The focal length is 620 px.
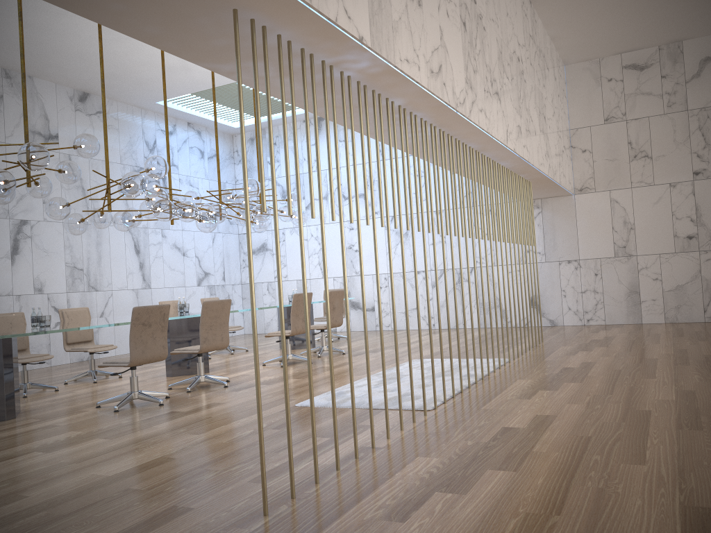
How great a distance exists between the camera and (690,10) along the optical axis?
31.6 feet

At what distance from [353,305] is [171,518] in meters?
11.0

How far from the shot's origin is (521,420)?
4.50 meters

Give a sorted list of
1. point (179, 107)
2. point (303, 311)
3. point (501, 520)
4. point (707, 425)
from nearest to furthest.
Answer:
1. point (501, 520)
2. point (707, 425)
3. point (303, 311)
4. point (179, 107)

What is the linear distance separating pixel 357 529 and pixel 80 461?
7.73 ft

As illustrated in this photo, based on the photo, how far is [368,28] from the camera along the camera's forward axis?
12.2ft

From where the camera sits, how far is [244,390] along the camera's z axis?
6675mm

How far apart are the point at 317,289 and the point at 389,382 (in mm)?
8068

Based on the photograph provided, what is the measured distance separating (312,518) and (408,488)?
57cm

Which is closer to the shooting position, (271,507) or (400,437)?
(271,507)

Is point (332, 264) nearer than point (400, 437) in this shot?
No

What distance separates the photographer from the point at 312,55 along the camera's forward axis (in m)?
3.64

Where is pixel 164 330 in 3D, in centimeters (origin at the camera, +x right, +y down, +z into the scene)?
(-196, 66, 633)

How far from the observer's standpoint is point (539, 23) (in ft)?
31.1

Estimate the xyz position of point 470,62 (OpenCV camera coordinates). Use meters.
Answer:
(1.07, -1.91, 5.75)

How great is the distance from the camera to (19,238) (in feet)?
33.4

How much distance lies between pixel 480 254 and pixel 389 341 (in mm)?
4700

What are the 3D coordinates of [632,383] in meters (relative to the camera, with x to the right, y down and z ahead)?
(2.53, 1.07, 5.63)

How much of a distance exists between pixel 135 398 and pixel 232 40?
4058mm

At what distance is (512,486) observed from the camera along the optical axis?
3121 mm

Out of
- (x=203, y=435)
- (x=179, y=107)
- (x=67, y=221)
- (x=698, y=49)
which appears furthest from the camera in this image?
(x=179, y=107)

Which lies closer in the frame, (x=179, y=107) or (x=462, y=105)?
(x=462, y=105)

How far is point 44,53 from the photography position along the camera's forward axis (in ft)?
31.7
